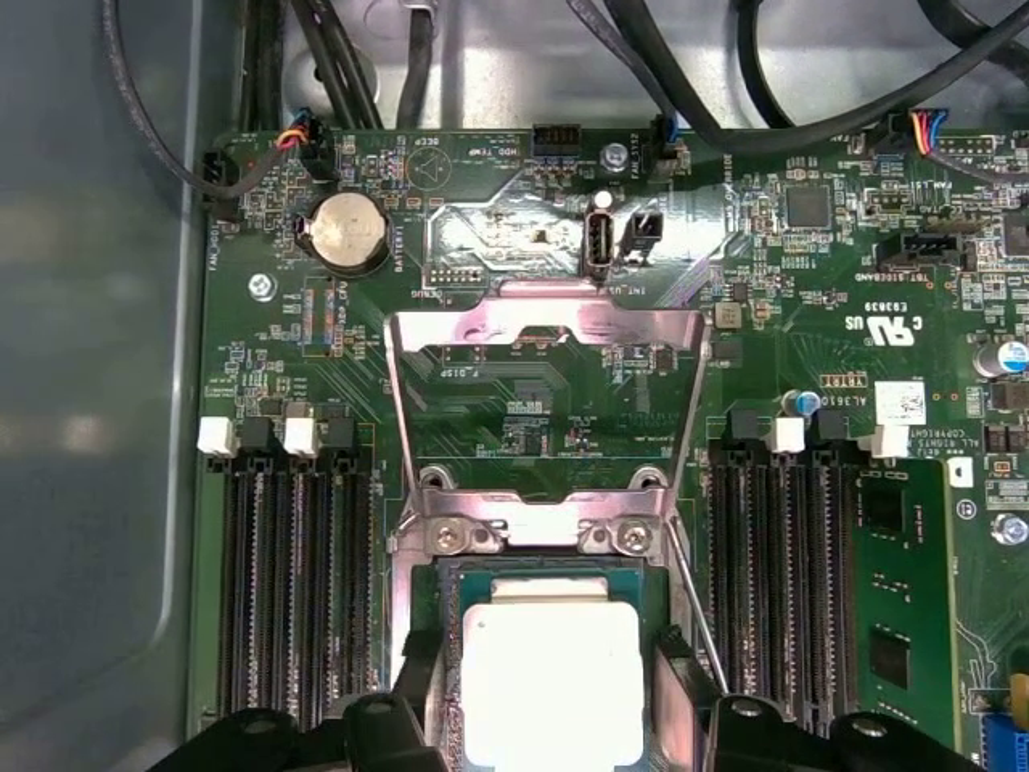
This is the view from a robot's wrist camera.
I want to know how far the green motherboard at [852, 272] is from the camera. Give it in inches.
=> about 6.7 in
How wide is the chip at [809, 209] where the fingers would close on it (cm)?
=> about 1.2 cm
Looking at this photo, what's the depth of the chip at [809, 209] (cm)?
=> about 17.1 cm
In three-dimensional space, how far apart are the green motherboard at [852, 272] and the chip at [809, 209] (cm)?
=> about 2.0 cm
